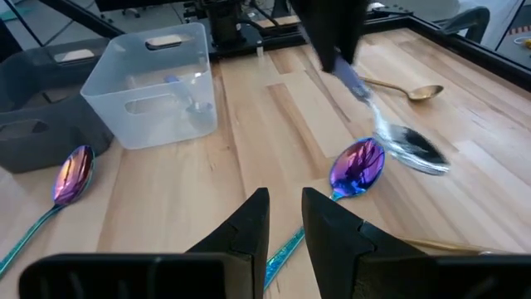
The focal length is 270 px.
sideways move to the gold spoon at 425,93:
Right 0.21 m
the gold spoon at 425,93 axial distance ahead of gripper:
0.27 m
